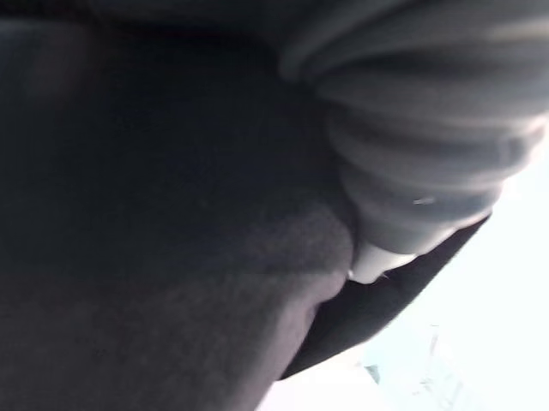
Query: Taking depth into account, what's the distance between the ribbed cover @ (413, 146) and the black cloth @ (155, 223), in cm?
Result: ~6.4 cm
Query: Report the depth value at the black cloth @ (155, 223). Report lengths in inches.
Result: ~2.6 in
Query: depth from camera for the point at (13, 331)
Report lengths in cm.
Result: ~5.4 cm
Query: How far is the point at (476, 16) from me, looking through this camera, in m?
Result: ~0.042 m
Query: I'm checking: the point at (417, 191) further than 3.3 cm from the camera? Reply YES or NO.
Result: YES
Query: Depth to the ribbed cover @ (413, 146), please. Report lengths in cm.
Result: ~5.9 cm
